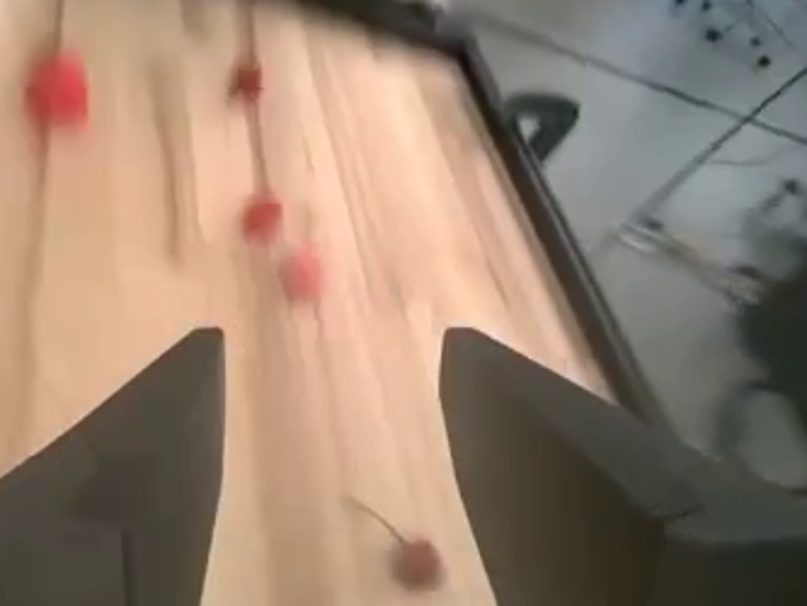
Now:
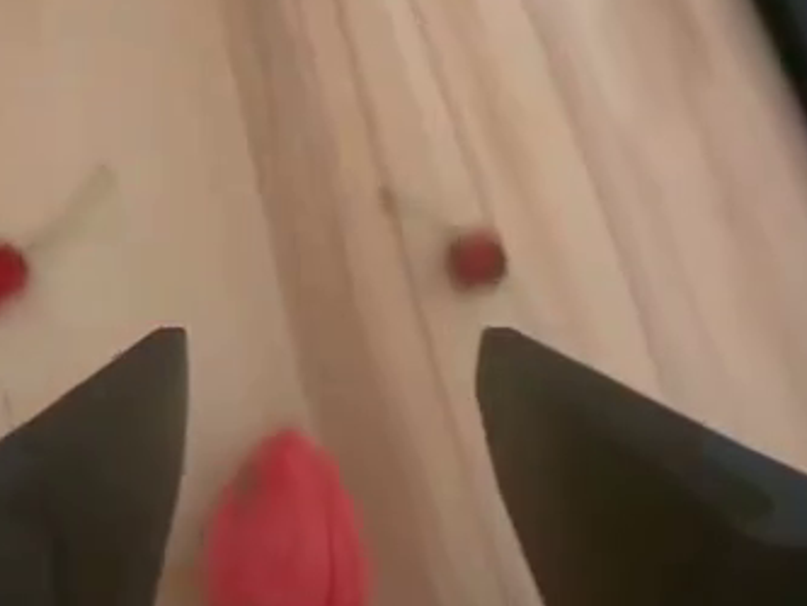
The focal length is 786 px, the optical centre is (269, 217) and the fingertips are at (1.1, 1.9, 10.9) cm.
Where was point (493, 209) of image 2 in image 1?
[430, 529]
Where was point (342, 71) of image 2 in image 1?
[324, 405]
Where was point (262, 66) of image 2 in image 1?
[268, 390]
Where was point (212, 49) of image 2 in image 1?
[233, 370]
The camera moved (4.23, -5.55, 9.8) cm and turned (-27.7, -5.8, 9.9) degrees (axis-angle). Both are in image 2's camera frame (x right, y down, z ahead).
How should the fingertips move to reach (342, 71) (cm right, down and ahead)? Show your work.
In image 1: (324, 405)
Lens distortion: small
With the camera's turn undone = (324, 405) rotated by (27.7, 5.8, -9.9) degrees = (405, -1)
Shift in y = -1 - 71 = -72 px
Pixels from centre = -1 - 217 = -218 px
Depth = (focal length * move down - pixels from centre * move ahead) / shift = (786 * (-5.55) - (-218) * 9.8) / (-72) = (-4362.3 - (-2136.4)) / (-72) = -2225.9 / (-72) = 30.9 cm
Right of the camera = (x - centre x) * depth / focal length = (342 - 269) * 30.9 / 786 = 2.9 cm
Down from the camera = (y - centre y) * depth / focal length = (71 - 217) * 30.9 / 786 = -5.7 cm
Offset = (right, down, depth) - fingertips = (2.9, -5.7, 30.9) - (1.1, 1.9, 10.9) = (1.8, -7.6, 20.0) cm
Between the fingers? no
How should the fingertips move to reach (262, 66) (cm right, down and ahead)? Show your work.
In image 1: (268, 390)
Lens distortion: small
With the camera's turn undone = (268, 390) rotated by (27.7, 5.8, -9.9) degrees = (346, -6)
Shift in x = 346 - 262 = 84 px
Pixels from centre = 346 - 269 = 77 px
Depth = (focal length * move right - pixels from centre * move ahead) / shift = (786 * 4.23 - 77 * 9.8) / 84 = (3324.78 - 754.6) / 84 = 2570.18 / 84 = 30.6 cm
Right of the camera = (x - centre x) * depth / focal length = (262 - 269) * 30.6 / 786 = -0.3 cm
Down from the camera = (y - centre y) * depth / focal length = (66 - 217) * 30.6 / 786 = -5.9 cm
Offset = (right, down, depth) - fingertips = (-0.3, -5.9, 30.6) - (1.1, 1.9, 10.9) = (-1.4, -7.8, 19.7) cm
Between the fingers? no
